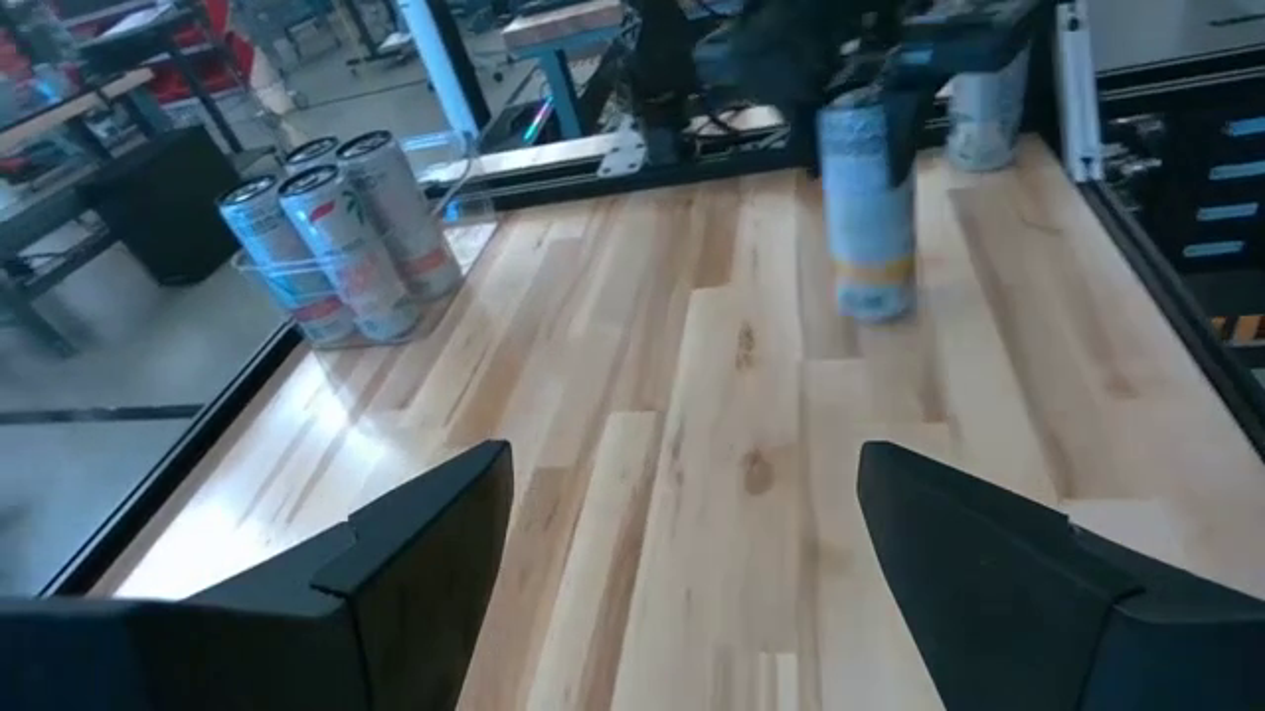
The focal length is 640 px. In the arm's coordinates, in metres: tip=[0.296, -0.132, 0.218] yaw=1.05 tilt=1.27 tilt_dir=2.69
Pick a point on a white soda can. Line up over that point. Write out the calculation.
White soda can: pixel (866, 204)
Where the gripper would land: below the picture
Error right in the picture ≈ 0.109 m
Error up in the picture ≈ 0.295 m
Picture right, in the arm's axes = (cos(yaw), sin(yaw)) = (cos(1.05), sin(1.05)) = (0.498, 0.867)
Picture up, in the arm's axes = (-sin(yaw), cos(yaw)) = (-0.867, 0.498)
Move = error right * picture right + error up * picture up = 0.109 * (0.498, 0.867) + 0.295 * (-0.867, 0.498) = (-0.201, 0.241) m
Target = tip + move = (0.296, -0.132) + (-0.201, 0.241) = (0.095, 0.109) m
Distance to move = sqrt((-0.201)^2 + 0.241^2) = 0.314 m
Lined up before moving (within 0.02 m)? 0.314 >= 0.02, so no
